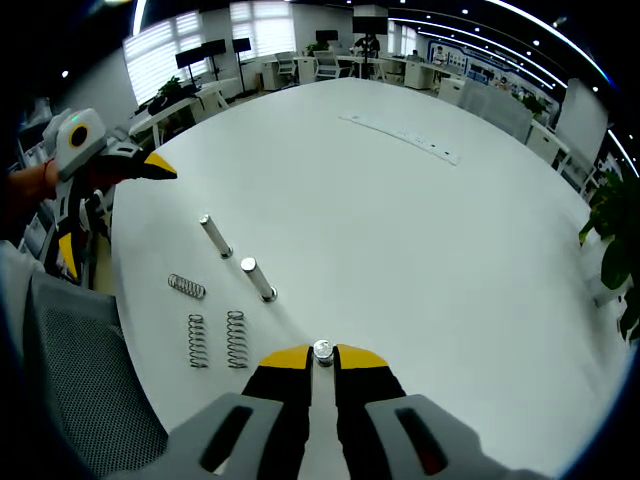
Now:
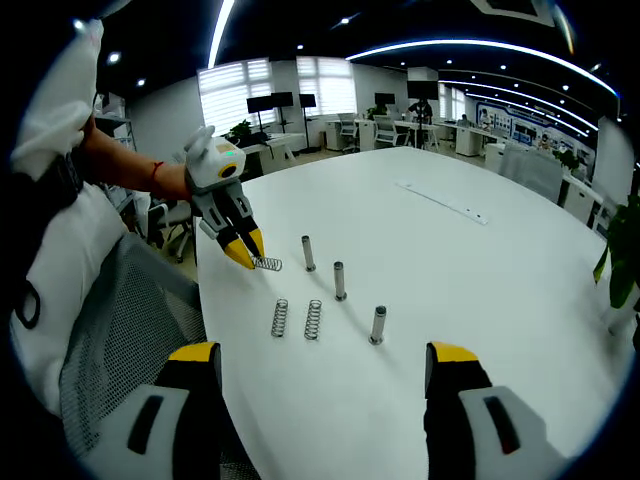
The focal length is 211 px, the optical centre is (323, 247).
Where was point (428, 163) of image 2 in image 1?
[376, 93]
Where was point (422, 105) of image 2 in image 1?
[369, 40]
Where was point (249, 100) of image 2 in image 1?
[178, 55]
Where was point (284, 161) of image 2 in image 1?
[216, 110]
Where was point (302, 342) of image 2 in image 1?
[228, 372]
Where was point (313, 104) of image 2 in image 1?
[248, 48]
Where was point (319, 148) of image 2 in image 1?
[256, 90]
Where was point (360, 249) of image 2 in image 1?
[291, 211]
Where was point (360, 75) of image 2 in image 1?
[300, 14]
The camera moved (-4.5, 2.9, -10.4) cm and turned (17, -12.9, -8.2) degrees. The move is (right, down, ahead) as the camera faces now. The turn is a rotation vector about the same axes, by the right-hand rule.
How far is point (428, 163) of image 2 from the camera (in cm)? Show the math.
Same point in image 1: (376, 93)
Lens distortion: too large to triangulate
Depth by eye ≈ 81.8 cm
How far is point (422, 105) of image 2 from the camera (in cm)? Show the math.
Same point in image 1: (369, 40)
Lens distortion: too large to triangulate
Depth by eye ≈ 297.0 cm
